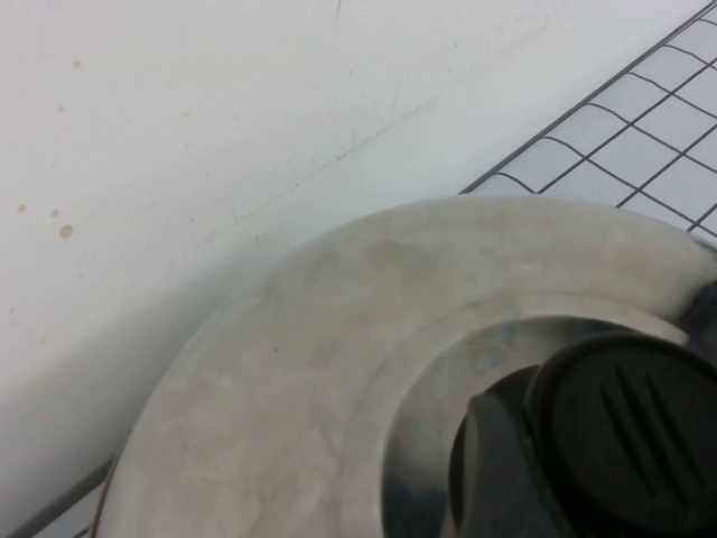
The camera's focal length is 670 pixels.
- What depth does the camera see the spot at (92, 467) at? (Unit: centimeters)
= 35.5
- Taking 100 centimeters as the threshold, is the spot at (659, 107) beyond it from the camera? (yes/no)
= no
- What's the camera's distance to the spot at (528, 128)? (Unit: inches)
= 20.8
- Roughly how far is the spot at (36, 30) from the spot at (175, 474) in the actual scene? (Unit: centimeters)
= 14.6
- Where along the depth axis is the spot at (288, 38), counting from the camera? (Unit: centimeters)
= 29.1
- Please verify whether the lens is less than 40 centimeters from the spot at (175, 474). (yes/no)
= yes
